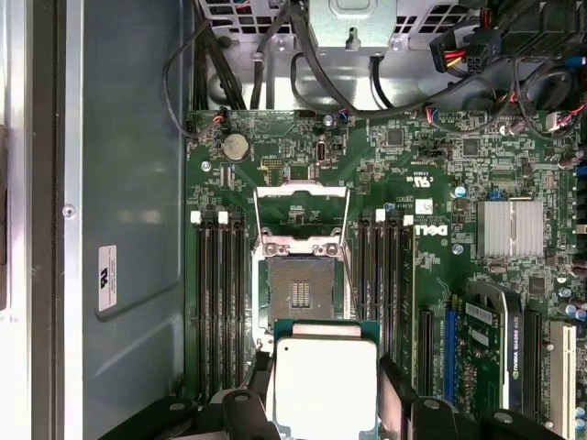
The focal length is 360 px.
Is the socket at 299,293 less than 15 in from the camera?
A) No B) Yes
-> B
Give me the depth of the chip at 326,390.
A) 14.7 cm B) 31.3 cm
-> A
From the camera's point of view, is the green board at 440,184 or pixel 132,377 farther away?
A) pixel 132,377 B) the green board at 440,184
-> B
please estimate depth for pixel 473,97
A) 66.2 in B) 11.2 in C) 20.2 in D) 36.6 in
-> B
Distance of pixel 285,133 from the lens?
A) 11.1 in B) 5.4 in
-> A
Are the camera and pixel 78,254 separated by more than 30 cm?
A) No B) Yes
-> A
